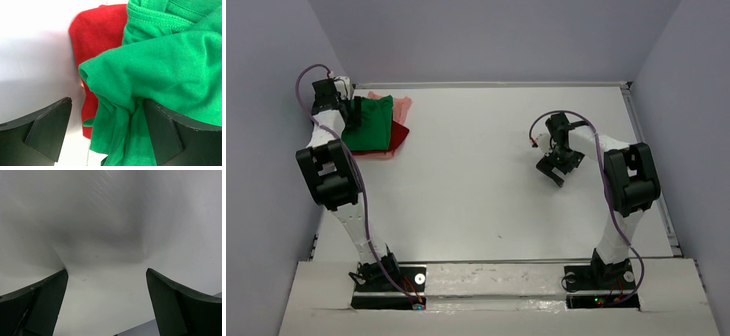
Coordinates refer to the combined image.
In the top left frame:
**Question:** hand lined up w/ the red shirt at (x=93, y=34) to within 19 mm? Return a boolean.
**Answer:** False

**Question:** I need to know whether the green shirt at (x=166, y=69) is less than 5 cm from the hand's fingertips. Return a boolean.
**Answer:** False

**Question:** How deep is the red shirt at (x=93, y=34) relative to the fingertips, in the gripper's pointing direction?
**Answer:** 7.5 cm.

